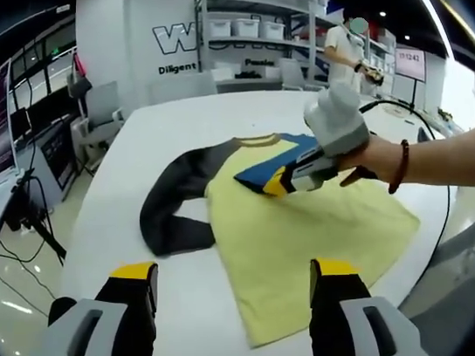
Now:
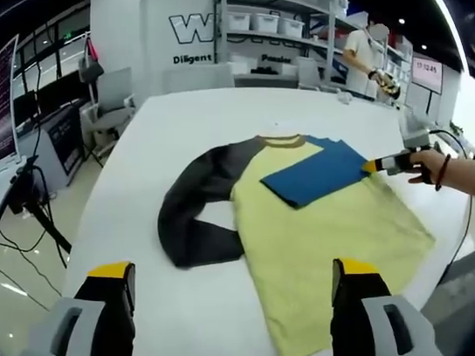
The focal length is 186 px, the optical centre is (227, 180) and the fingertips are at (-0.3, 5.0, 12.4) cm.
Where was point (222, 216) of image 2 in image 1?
[197, 211]
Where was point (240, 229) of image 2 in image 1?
[213, 222]
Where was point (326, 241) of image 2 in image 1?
[300, 228]
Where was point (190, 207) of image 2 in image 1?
[169, 204]
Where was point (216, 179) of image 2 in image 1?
[192, 178]
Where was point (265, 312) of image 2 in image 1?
[236, 295]
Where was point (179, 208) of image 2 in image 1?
[158, 205]
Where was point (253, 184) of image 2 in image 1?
[227, 181]
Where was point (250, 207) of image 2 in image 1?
[222, 201]
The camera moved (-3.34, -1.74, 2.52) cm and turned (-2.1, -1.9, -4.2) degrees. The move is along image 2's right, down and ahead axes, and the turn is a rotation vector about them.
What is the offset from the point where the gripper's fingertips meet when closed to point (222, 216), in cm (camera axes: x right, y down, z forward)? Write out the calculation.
Same point in image 1: (197, 211)
Lens distortion: small
With the camera's turn undone = (197, 211) rotated by (2.1, 1.9, 4.2) degrees = (202, 202)
Disparity in x = 202 - 222 = -20 px
Pixels from centre = 202 - 227 = -25 px
Depth = (focal length * move right - pixels from centre * move ahead) / disparity = (186 * (-3.34) - (-25) * 2.52) / (-20) = (-621.24 - (-63)) / (-20) = -558.24 / (-20) = 27.9 cm
Right of the camera = (x - centre x) * depth / focal length = (222 - 227) * 27.9 / 186 = -0.8 cm
Down from the camera = (y - centre y) * depth / focal length = (216 - 180) * 27.9 / 186 = 5.4 cm
Offset = (right, down, depth) - fingertips = (-0.8, 5.4, 27.9) - (-0.3, 5.0, 12.4) = (-0.5, 0.4, 15.5) cm
Between the fingers? no
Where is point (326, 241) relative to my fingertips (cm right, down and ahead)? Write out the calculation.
Same point in image 1: (300, 228)
Lens distortion: too large to triangulate
Estimated depth ~ 22.4 cm
Right of the camera ~ 13.8 cm
Down from the camera ~ 8.5 cm
Offset = (right, down, depth) - fingertips = (13.8, 8.5, 22.4) - (-0.3, 5.0, 12.4) = (14.1, 3.5, 10.0) cm
Between the fingers? no
